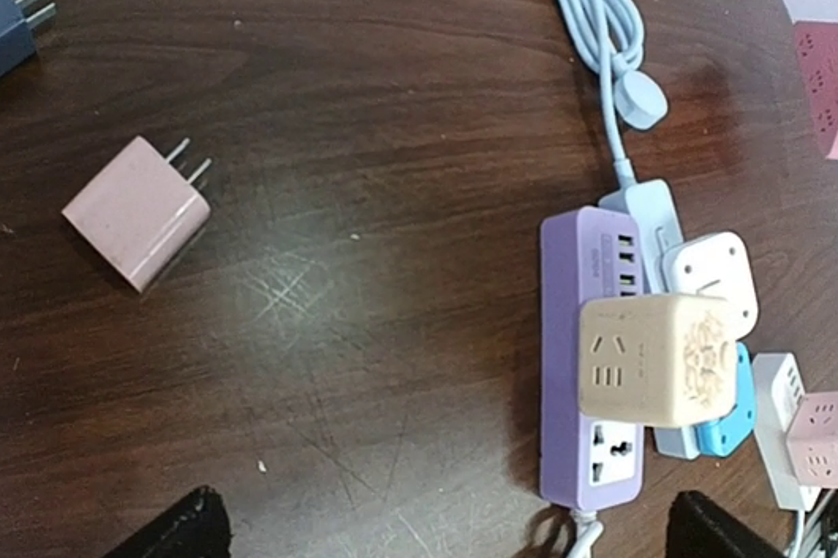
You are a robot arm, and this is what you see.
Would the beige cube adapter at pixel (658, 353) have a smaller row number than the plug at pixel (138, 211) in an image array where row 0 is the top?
no
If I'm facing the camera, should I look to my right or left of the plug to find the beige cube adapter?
left
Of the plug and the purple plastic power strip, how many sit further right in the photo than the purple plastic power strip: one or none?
none
